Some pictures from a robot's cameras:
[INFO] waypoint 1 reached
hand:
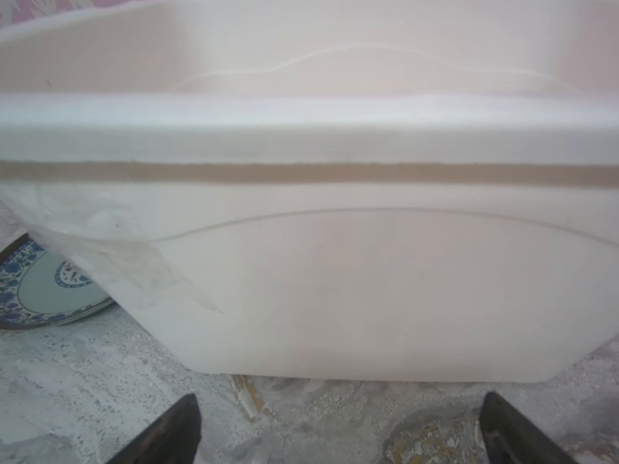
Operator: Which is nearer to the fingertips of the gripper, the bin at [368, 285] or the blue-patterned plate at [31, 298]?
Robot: the bin
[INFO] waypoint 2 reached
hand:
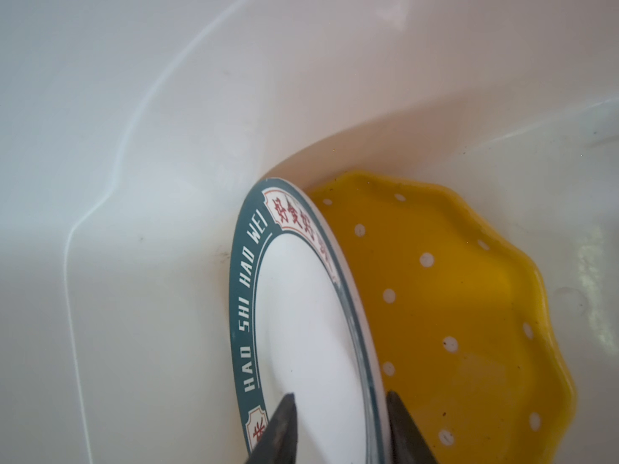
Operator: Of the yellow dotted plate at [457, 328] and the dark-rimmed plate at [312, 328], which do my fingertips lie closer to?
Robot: the dark-rimmed plate
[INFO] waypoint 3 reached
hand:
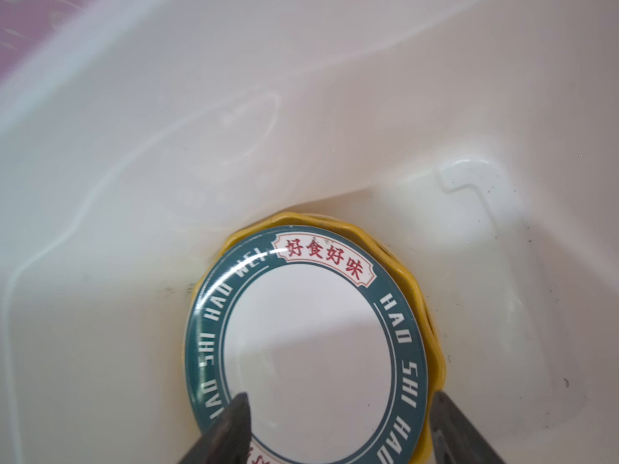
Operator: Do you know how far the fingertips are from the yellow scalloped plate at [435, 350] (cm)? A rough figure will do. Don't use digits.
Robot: ten centimetres
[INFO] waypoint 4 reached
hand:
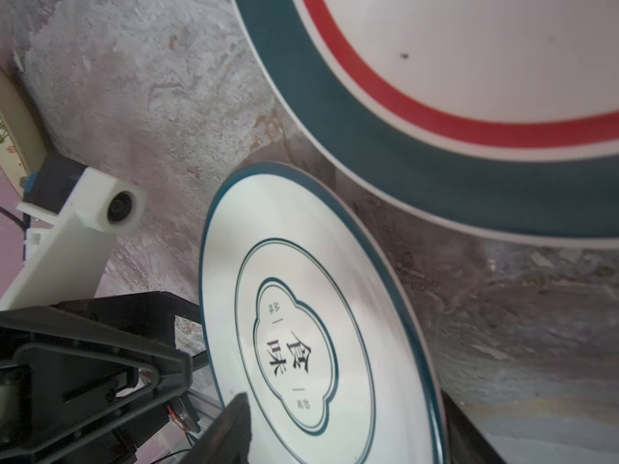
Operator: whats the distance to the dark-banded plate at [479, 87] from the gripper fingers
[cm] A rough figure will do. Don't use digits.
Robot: ten centimetres
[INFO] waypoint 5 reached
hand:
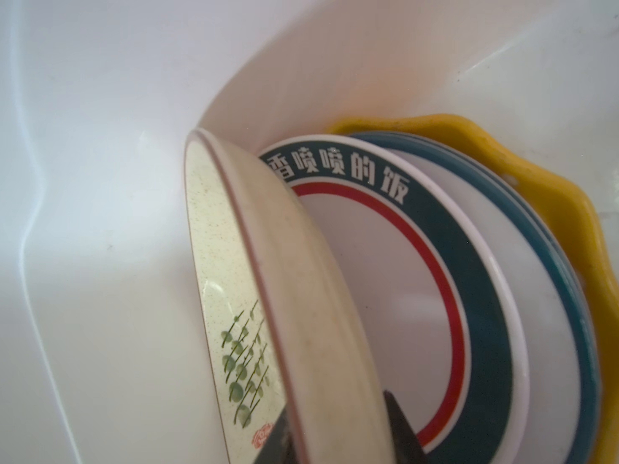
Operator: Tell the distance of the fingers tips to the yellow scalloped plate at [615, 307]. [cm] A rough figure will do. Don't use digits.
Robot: ten centimetres
